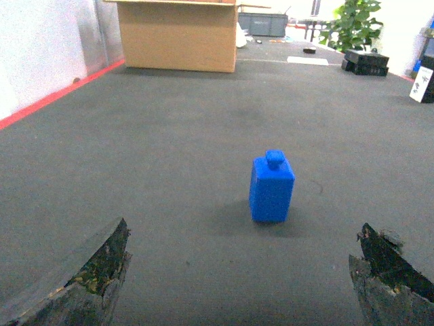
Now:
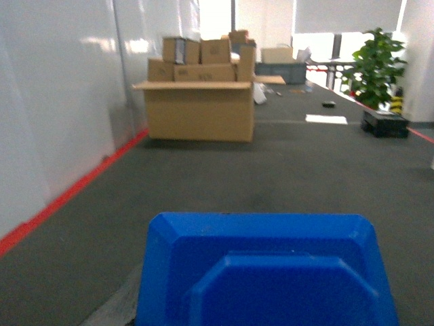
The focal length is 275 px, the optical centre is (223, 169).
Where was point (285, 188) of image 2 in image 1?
[272, 105]
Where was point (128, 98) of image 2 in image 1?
[99, 20]
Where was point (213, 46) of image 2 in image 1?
out of view
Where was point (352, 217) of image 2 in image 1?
on the gripper
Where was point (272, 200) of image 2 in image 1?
[260, 112]
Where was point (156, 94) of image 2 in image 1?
[133, 14]
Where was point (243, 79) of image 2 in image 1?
[228, 0]
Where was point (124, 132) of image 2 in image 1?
[96, 57]
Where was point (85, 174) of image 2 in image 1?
[55, 90]
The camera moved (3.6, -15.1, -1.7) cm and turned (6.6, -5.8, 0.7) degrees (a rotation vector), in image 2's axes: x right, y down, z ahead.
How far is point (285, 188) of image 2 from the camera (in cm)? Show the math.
Match in image 1: (272, 105)
Lens distortion: small
With the camera's turn undone = (272, 105) rotated by (-6.6, 5.8, -0.7) degrees = (299, 136)
Disparity in y = 136 - 188 = -52 px
Pixels from centre = 136 - 169 = -33 px
Depth = (focal length · move down - pixels from centre · move ahead) / disparity = (275 · (-15.1) - (-33) · (-1.7)) / (-52) = (-4152.5 - 56.1) / (-52) = -4208.6 / (-52) = 80.9 cm
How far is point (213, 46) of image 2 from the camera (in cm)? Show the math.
Match in image 1: out of view, so can't triangulate
Depth by eye ≈ 109.7 cm
